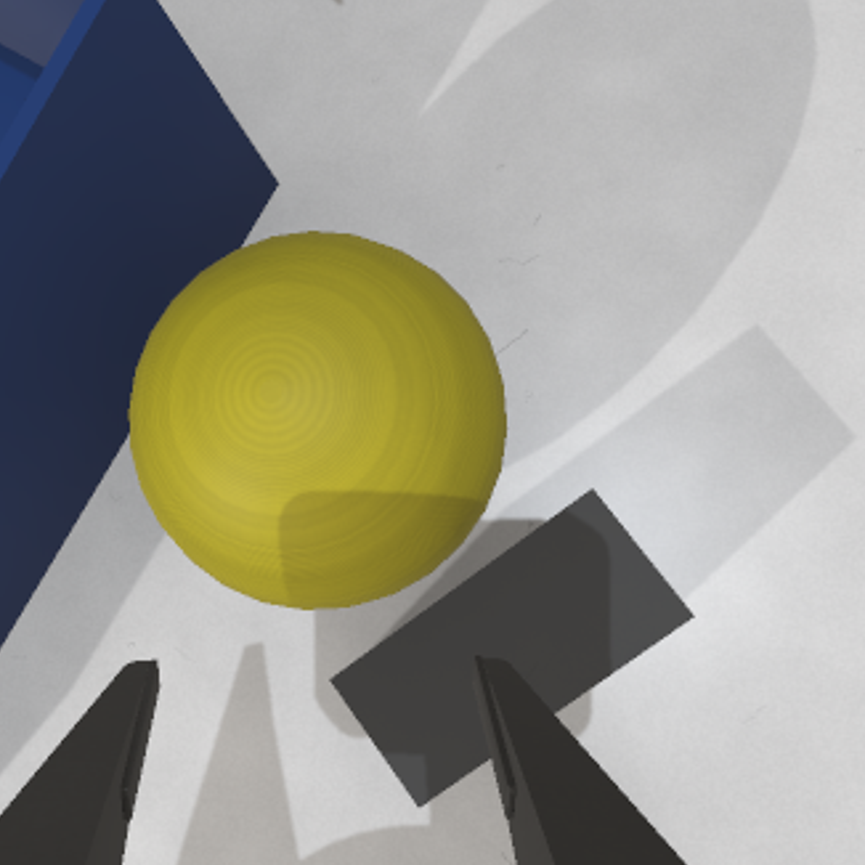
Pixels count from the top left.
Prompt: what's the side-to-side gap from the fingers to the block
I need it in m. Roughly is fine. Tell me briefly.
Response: 0.04 m right, approximately.

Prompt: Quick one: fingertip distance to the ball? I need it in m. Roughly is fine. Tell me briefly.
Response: Roughly 0.04 m.

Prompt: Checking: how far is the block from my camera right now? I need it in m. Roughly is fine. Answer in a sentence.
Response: It's 0.18 m away.

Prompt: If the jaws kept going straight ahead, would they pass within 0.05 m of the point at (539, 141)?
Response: no

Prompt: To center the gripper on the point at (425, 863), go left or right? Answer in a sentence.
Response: I'd say right.

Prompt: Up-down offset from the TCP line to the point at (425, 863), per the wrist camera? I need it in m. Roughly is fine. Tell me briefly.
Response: Should be 0.08 m down.

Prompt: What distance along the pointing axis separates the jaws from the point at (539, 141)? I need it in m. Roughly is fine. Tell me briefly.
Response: 0.12 m or so.

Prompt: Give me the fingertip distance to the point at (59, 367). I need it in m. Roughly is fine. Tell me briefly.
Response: 0.09 m in a straight line.

